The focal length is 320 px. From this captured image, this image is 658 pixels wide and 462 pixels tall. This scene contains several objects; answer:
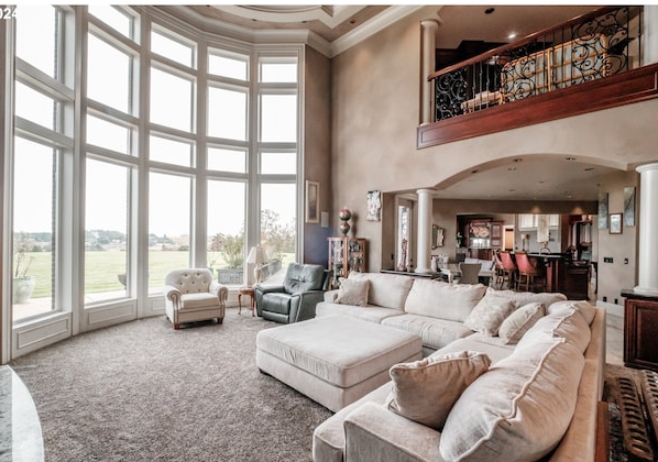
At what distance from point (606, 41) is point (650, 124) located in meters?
1.35

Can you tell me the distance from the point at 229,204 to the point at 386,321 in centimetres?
400

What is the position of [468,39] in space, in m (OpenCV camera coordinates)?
(2.84, -3.93, 6.51)

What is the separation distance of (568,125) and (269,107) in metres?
5.01

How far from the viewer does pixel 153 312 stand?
5.27 metres

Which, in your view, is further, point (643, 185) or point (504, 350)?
point (643, 185)

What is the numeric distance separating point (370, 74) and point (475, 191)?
457cm

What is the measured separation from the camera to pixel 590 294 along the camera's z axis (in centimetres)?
814

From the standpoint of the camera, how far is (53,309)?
13.5 ft

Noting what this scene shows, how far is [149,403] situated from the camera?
2.55m

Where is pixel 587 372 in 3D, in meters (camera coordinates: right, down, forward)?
(1.19, 0.65, 1.51)

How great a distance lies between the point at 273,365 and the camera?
2916mm

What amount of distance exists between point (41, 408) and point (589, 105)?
6061mm

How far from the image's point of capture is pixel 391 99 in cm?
567

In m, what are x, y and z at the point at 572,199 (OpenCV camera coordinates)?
(7.47, -0.97, 9.93)

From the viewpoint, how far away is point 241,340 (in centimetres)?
412

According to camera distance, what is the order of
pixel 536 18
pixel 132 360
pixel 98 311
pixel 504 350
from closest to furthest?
pixel 504 350
pixel 132 360
pixel 98 311
pixel 536 18

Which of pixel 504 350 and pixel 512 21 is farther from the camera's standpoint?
pixel 512 21

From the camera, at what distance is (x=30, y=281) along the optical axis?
3.84 meters

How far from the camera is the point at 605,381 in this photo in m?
3.05

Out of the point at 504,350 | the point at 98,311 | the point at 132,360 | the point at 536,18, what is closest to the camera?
the point at 504,350

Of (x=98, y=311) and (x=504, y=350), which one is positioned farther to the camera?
(x=98, y=311)

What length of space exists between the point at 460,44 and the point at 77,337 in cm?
819
